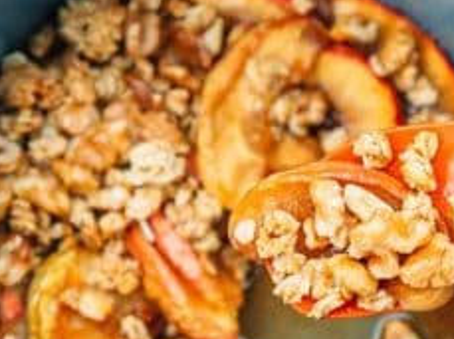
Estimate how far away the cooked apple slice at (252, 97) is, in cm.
41.6
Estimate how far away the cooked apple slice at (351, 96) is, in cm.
42.5
